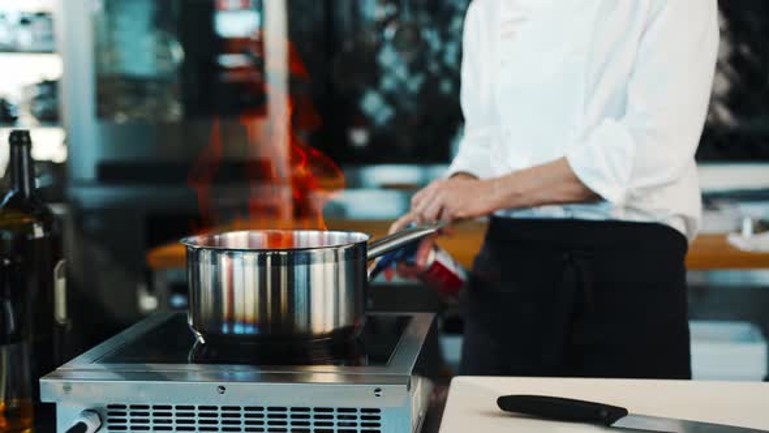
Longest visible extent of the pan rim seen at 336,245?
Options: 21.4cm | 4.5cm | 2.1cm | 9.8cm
21.4cm
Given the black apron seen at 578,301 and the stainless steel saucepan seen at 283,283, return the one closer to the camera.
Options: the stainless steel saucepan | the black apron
the stainless steel saucepan
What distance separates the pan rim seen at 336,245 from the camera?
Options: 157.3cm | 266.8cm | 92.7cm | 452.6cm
157.3cm
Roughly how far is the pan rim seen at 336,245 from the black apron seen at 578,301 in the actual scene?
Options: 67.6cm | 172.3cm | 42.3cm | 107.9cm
67.6cm
